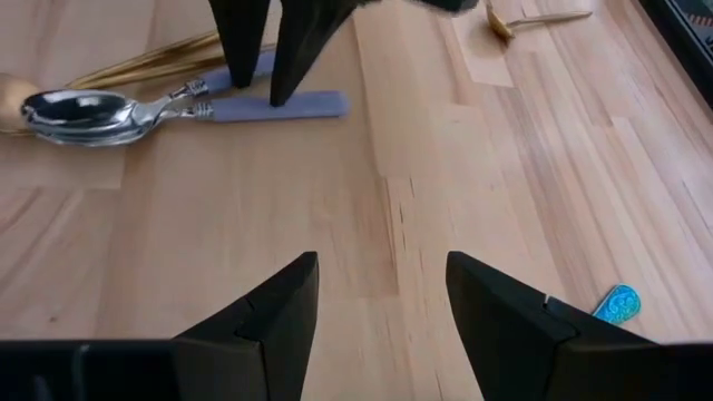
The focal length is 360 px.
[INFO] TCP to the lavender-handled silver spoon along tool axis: 3.0 inches
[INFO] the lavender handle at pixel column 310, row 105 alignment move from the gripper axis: 1.5 inches left, 1.3 inches up
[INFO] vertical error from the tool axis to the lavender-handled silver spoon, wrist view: 1.3 inches up
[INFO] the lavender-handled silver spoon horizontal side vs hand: Left
